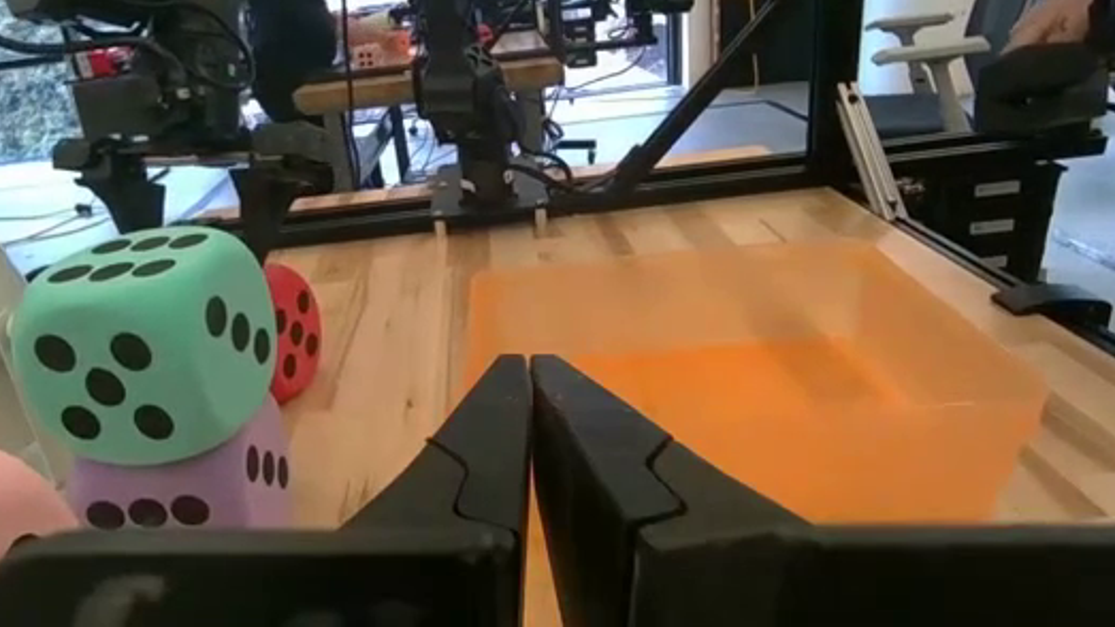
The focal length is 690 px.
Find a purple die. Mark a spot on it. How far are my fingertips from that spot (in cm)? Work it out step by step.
Where the fingertips would meet: at (535, 371), depth ≈ 11.0 cm
Purple die: at (192, 480), depth ≈ 29.7 cm
Forward = object depth - fingertip depth = 29.7 - 11.0 = 18.7 cm
Right of the fingertips ≈ -13.0 cm
Down from the fingertips ≈ 8.0 cm
Straight-line distance = √(forward² + right² + down²) = √(18.7² + (-13.0)² + 8.0²) = 24.1 cm
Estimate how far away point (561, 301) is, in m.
0.471
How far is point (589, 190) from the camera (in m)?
0.739
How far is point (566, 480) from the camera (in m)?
0.081
